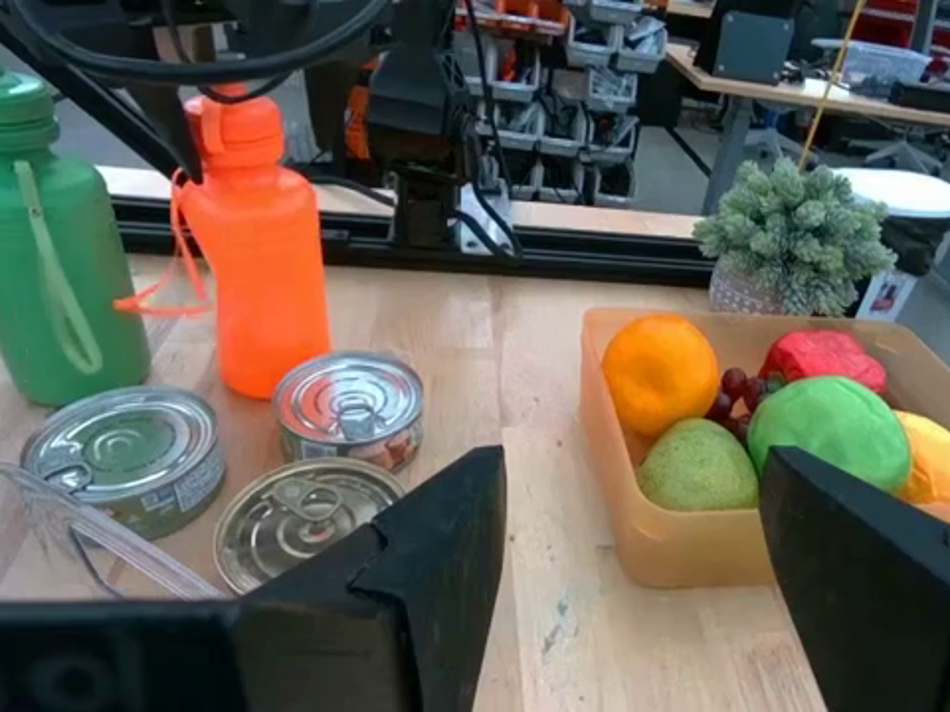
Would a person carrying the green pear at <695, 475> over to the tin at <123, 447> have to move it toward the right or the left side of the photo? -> left
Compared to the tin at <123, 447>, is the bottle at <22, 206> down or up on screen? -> up
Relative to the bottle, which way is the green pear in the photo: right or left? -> right
